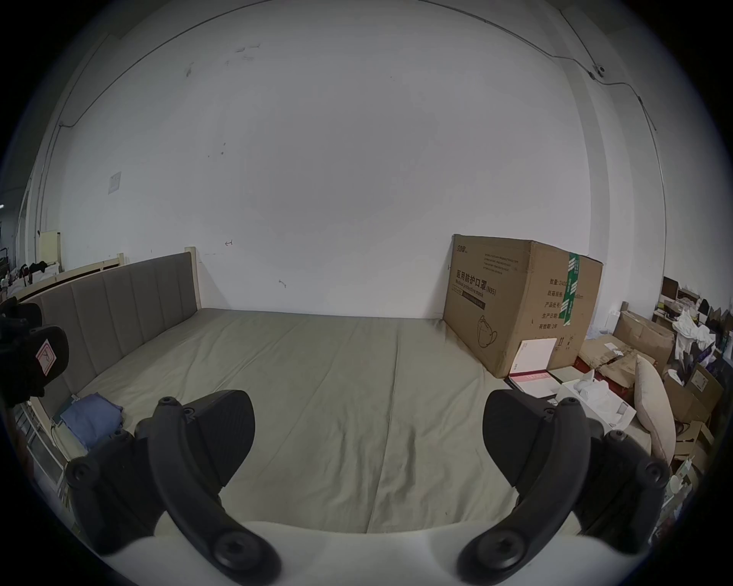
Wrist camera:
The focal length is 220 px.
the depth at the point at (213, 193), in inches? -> About 37.6 inches.
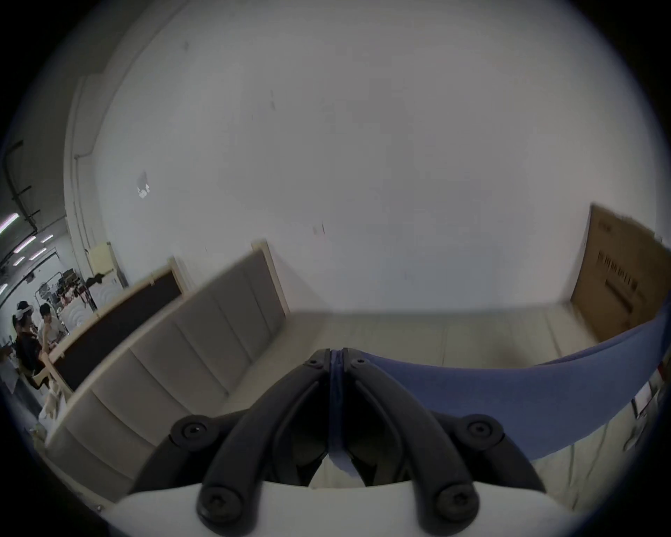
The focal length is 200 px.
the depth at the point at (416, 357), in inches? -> About 22.2 inches.
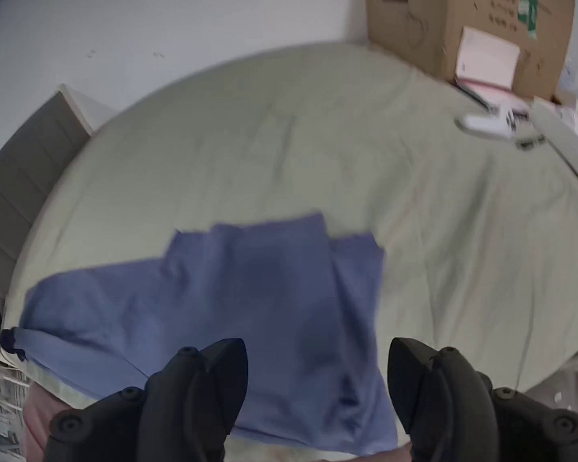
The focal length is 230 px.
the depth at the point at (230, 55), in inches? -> About 31.8 inches.
